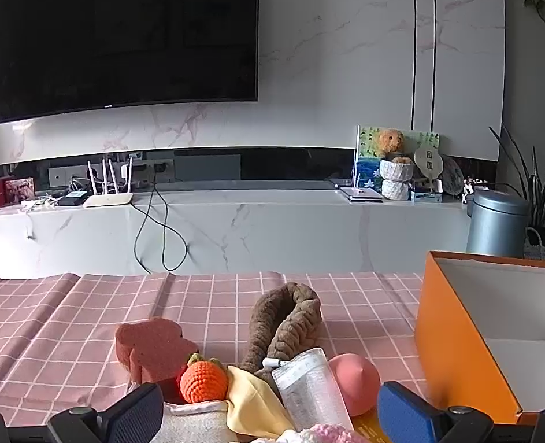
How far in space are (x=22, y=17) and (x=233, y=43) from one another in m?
0.947

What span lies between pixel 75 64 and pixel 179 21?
46.4 cm

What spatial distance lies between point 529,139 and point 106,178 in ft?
6.730

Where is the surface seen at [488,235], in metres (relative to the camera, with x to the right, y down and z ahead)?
(0.852, 0.032, 1.561)

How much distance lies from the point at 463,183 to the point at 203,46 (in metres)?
1.290

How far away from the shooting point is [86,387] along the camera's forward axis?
399mm

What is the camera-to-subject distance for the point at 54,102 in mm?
1622

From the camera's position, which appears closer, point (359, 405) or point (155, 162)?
point (359, 405)

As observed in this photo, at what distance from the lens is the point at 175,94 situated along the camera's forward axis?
166.5 centimetres

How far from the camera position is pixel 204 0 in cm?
156.6

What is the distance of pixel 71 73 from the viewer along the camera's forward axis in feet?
5.250

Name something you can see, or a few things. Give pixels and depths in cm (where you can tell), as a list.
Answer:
- crocheted orange fruit (203, 379): 34.2 cm
- reddish sponge (152, 349): 41.6 cm
- pink ball (355, 375): 31.7 cm
- yellow cloth (251, 404): 32.3 cm
- brown plush band (285, 323)
- beige cloth (181, 436): 31.4 cm

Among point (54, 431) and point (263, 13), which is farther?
point (263, 13)

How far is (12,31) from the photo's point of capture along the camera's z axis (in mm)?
1507

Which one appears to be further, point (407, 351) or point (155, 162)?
point (155, 162)

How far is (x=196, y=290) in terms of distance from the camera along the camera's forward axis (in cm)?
64.3

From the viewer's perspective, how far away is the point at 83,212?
1.594 m

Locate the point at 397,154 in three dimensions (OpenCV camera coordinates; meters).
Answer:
(0.537, -0.300, 1.808)
